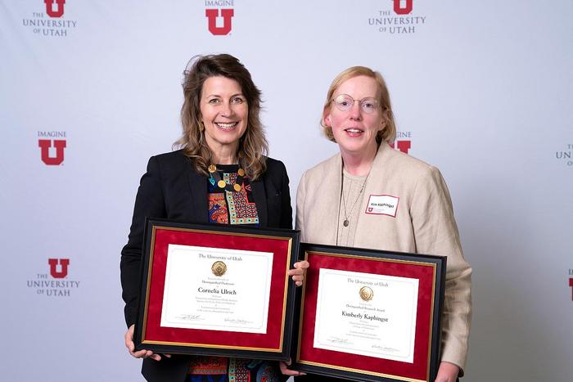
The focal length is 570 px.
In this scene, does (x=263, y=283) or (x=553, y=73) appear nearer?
(x=263, y=283)

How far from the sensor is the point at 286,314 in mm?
1912

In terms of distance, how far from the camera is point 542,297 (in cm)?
363

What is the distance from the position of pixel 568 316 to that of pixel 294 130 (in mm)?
2120

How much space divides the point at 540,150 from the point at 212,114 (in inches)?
93.7

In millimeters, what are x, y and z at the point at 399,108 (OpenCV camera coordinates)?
(726, -530, 3645)

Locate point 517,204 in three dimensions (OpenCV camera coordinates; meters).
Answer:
(1.47, 0.09, 3.62)

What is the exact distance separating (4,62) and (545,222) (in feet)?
12.0

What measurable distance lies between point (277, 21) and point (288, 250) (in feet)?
7.22

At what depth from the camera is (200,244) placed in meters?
1.90

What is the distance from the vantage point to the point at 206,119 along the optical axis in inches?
87.0

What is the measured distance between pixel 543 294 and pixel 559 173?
0.78 metres

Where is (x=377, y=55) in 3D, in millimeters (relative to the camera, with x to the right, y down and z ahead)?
(588, -875, 3664)

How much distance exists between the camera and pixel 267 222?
7.11 feet

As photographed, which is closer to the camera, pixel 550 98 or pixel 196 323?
pixel 196 323

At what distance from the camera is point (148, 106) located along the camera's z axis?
374 centimetres

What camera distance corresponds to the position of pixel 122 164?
376 cm

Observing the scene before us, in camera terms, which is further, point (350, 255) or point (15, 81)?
point (15, 81)

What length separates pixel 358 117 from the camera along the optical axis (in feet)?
6.88

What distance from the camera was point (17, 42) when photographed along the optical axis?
12.2 ft

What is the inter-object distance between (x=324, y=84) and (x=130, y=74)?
128 centimetres
